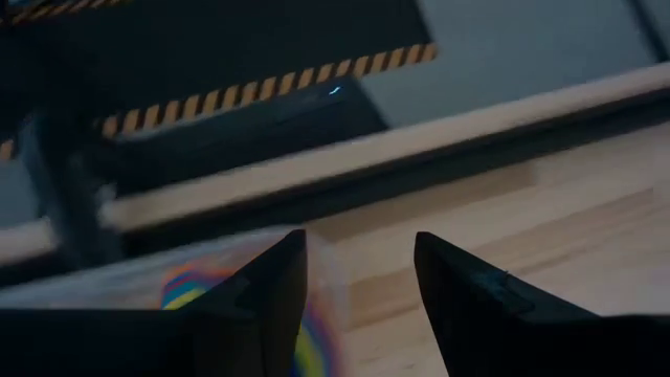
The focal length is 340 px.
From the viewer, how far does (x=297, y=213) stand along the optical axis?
0.194m

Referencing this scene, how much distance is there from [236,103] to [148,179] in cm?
6.7

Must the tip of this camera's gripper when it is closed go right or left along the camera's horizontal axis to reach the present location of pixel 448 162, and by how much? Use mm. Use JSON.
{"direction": "right", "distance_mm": 57}

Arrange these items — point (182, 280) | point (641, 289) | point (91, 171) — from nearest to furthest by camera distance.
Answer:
point (182, 280) < point (91, 171) < point (641, 289)

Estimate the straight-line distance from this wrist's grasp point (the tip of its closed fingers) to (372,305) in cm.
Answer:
9.3

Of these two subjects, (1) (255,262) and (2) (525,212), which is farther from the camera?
(2) (525,212)

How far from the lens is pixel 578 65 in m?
0.225

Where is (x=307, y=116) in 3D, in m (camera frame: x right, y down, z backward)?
(-0.018, -0.046, -0.206)

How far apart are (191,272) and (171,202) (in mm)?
43

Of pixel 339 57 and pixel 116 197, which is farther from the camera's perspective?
pixel 339 57

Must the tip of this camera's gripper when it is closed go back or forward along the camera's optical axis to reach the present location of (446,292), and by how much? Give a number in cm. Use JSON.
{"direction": "back", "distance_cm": 2.5}

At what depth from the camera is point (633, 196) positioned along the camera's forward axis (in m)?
0.210

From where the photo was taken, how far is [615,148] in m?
0.216

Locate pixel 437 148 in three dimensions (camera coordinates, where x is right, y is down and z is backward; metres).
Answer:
(0.058, -0.025, -0.197)

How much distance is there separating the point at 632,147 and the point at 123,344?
28.4cm

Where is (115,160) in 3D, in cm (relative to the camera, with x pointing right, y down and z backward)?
(-12.6, -1.8, -19.1)

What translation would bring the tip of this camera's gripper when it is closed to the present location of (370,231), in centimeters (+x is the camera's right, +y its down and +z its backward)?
(0.9, 0.4, -8.9)

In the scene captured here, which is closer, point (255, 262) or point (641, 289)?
point (255, 262)

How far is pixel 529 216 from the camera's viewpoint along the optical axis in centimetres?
20.4

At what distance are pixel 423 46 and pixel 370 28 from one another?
0.037 metres

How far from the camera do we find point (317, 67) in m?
0.213

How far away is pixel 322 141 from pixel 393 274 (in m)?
0.088

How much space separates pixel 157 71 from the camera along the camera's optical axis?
0.676 ft

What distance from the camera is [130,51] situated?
0.680 ft

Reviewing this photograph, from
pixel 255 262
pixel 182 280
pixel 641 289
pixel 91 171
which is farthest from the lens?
pixel 641 289

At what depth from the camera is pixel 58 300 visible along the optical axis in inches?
5.94

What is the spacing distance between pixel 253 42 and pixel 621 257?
0.260 meters
